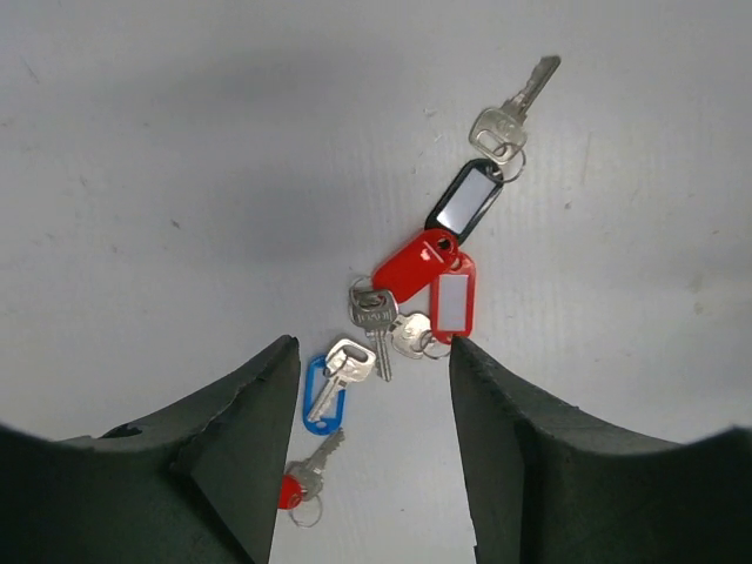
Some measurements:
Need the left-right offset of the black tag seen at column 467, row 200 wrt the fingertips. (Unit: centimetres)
right by 4.3 cm
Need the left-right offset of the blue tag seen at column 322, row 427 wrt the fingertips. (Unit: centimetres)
left by 3.1 cm
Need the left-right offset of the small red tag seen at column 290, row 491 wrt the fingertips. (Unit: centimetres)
left by 5.0 cm
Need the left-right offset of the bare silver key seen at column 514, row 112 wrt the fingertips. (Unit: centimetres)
right by 6.2 cm
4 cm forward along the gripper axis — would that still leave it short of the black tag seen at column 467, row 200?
yes
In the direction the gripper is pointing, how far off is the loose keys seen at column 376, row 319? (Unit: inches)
roughly 2.3 in
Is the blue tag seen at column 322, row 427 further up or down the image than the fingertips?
down
